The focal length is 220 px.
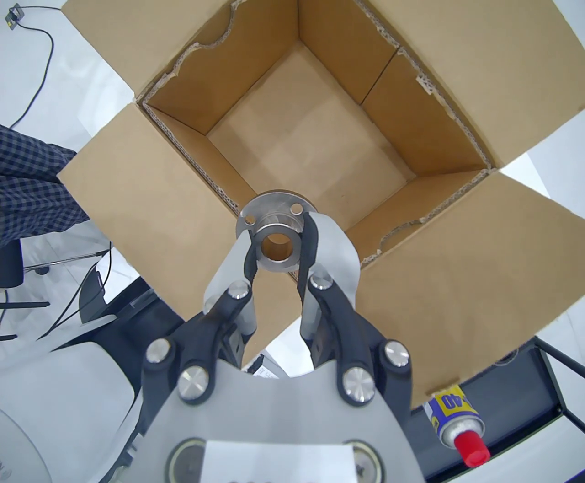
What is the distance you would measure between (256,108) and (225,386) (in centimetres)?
39.4

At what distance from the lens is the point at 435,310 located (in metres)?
0.18

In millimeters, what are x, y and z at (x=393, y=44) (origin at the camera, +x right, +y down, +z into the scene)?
(104, -181, 190)

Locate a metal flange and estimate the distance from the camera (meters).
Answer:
(274, 206), 0.128 meters

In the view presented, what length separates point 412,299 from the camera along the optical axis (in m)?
0.20

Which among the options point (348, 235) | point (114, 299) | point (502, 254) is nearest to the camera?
point (502, 254)

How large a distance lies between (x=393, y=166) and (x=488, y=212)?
0.611 feet

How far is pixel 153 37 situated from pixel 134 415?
622 mm

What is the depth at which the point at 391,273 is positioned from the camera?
0.724 ft

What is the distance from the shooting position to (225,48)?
0.25 meters

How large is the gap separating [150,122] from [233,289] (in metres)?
0.23

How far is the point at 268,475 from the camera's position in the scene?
0.140 ft

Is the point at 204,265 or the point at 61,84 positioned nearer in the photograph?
the point at 204,265

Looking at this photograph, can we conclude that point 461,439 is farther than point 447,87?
Yes

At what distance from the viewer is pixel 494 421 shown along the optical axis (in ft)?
2.16

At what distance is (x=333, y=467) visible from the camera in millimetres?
44

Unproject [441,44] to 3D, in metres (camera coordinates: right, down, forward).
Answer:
(0.143, -0.173, 0.176)

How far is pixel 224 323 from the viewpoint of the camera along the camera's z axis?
0.08 m
